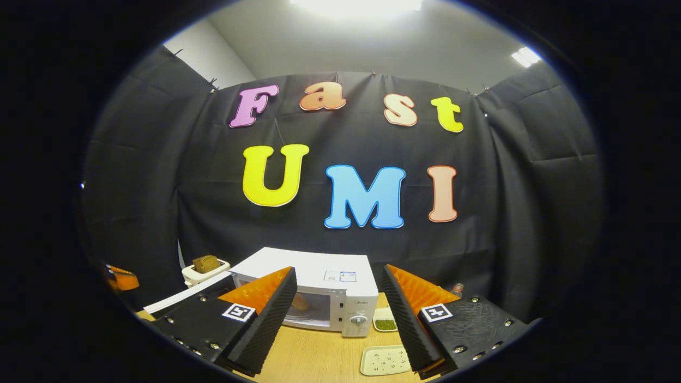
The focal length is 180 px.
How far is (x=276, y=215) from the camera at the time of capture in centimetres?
70.3

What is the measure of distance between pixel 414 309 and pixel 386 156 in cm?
72.8

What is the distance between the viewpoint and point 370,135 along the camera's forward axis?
74.3cm

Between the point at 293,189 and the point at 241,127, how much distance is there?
0.475 metres

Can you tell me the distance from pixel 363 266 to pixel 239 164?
2.356 feet

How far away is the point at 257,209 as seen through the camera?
700 millimetres

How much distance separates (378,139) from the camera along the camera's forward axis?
74.2 cm

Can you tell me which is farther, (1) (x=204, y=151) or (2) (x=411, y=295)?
(1) (x=204, y=151)

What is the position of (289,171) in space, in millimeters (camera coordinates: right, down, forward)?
(-213, -94, 710)

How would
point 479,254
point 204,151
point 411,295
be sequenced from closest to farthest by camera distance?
point 411,295
point 479,254
point 204,151

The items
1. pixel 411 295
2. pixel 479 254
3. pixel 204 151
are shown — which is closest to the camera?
pixel 411 295

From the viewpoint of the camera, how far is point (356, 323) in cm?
33.3

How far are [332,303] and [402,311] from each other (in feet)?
1.228

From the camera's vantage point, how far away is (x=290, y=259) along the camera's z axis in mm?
520

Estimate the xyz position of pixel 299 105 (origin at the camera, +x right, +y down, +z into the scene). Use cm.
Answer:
(-20.2, -48.6, 75.3)

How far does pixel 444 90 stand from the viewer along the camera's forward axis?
77.8 cm

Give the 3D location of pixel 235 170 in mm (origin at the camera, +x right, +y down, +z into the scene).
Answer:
(-489, -113, 707)

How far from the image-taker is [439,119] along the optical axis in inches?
29.73

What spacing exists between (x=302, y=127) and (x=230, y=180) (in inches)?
17.14

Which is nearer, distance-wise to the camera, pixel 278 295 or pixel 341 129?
pixel 278 295

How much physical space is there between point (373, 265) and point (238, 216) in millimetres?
653

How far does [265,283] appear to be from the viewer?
0.107m

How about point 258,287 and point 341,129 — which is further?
point 341,129
